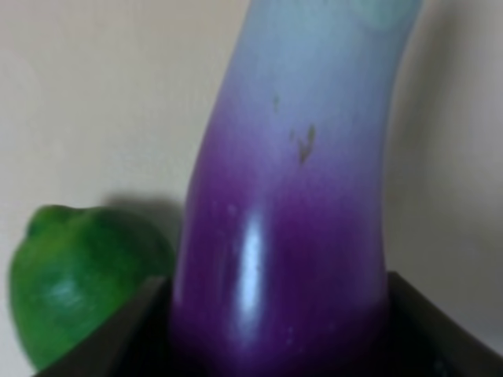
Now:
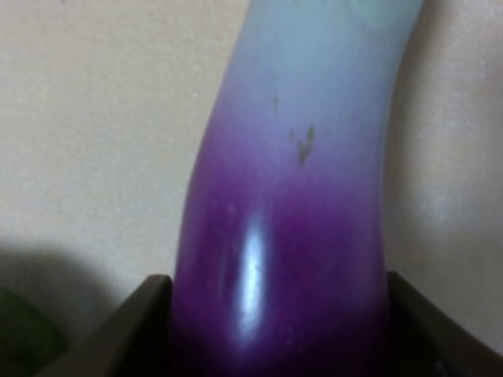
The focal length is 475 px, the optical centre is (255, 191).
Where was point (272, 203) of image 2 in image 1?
moved
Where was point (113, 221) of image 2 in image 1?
hidden
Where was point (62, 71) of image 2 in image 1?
[174, 85]
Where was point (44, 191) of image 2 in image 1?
[159, 158]
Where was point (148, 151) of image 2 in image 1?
hidden
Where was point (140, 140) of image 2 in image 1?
hidden
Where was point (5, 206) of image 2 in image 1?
[135, 169]
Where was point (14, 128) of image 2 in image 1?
[143, 120]
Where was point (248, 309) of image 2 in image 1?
moved
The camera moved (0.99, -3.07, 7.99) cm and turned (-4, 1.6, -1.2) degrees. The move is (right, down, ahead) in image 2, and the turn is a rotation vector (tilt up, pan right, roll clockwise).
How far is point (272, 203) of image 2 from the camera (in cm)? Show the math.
Same point in image 1: it moved, so can't triangulate
Depth by eye ≈ 8.3 cm
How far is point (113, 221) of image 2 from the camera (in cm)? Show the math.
Same point in image 1: hidden, so can't triangulate
Depth by eye ≈ 13.4 cm
